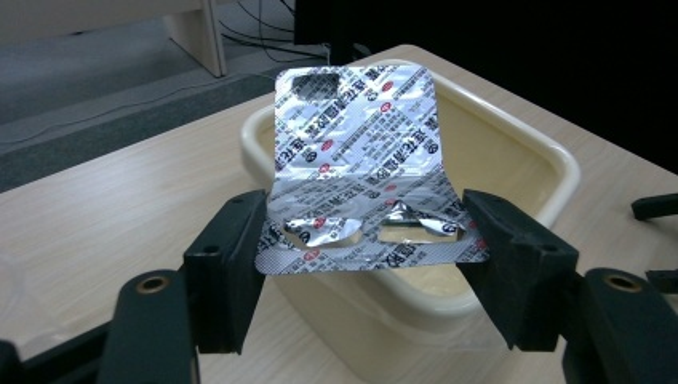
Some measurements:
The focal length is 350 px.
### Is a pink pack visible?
no

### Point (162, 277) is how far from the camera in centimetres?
6.4 centimetres

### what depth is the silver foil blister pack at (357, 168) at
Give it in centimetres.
10.0 centimetres

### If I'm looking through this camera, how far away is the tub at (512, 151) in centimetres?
23.3 centimetres

